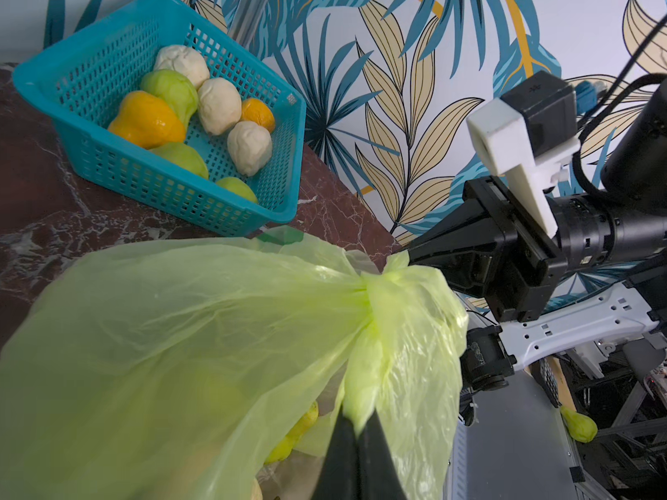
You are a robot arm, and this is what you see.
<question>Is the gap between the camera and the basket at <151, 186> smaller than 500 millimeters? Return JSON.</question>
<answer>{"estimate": true}</answer>
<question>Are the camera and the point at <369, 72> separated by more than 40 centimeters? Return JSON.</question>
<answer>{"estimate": true}</answer>
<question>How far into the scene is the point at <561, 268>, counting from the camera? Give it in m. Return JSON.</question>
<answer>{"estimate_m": 0.167}</answer>
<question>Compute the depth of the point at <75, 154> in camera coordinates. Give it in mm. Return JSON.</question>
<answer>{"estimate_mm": 312}</answer>
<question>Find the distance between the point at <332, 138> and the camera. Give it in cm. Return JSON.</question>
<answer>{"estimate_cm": 72.2}</answer>
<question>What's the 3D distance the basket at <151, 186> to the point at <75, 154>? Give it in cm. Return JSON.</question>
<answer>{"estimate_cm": 6.9}</answer>
